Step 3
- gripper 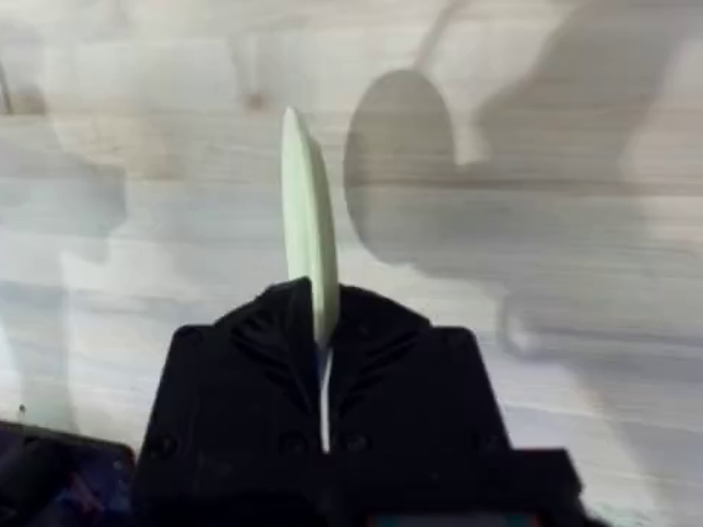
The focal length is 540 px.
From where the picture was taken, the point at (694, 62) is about 26.9 cm away.
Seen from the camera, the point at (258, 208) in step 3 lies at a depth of 35.5 cm.
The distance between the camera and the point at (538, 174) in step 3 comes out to 30.6 cm.
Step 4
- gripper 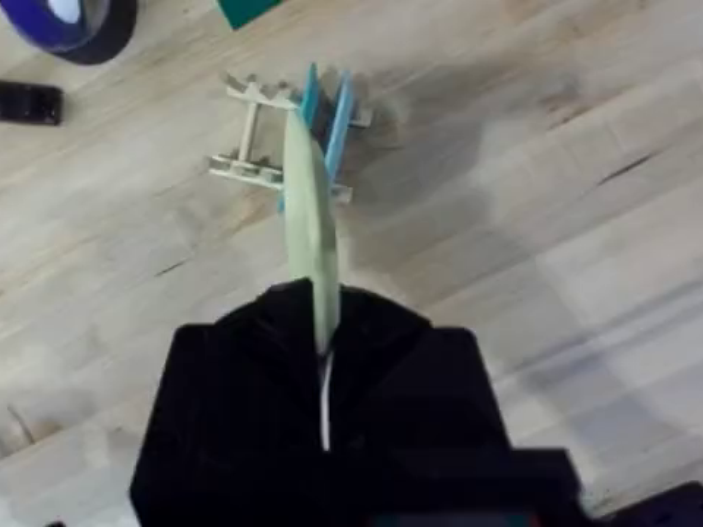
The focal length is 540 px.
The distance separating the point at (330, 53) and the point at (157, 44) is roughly 15.4 cm.
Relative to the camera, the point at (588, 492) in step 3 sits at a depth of 37.2 cm.
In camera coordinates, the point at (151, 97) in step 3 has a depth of 34.6 cm.
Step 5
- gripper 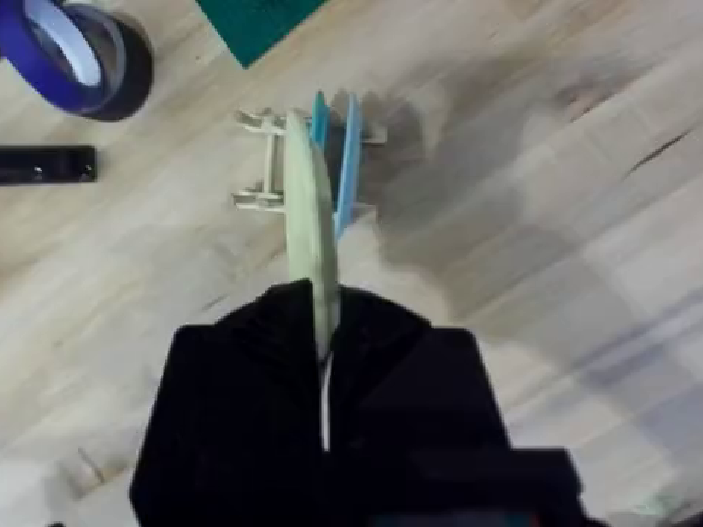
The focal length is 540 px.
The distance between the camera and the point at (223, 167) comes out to 49.0 cm.
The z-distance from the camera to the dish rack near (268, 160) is 47.6 cm.
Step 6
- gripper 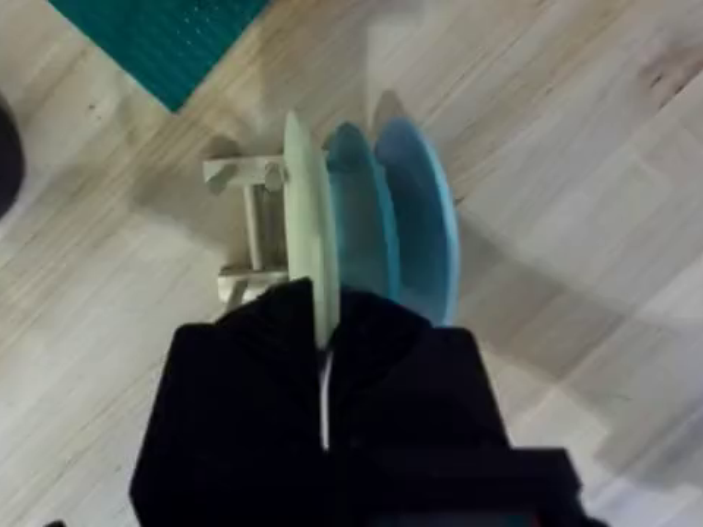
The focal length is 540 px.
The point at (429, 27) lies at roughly 30.0 cm from the camera.
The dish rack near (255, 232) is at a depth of 31.0 cm.
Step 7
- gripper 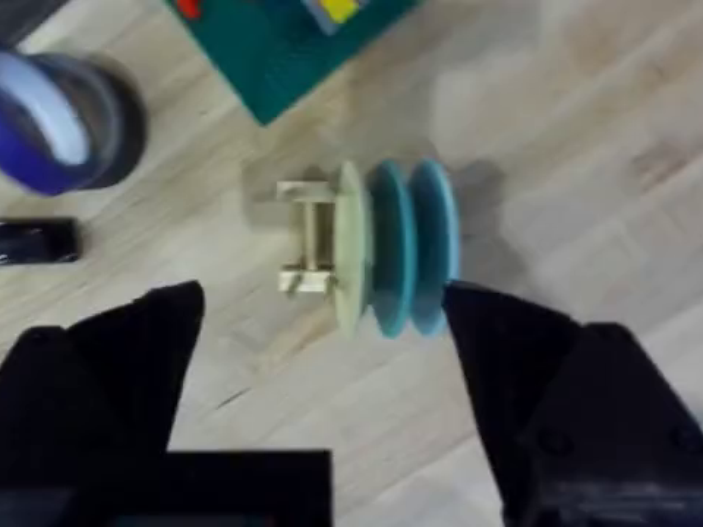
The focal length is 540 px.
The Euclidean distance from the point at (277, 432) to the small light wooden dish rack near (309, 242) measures 16.3 cm.
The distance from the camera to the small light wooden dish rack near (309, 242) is 40.0 cm.
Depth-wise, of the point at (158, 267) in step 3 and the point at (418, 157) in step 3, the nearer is the point at (418, 157) in step 3.
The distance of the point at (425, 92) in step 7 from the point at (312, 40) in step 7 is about 9.0 cm.
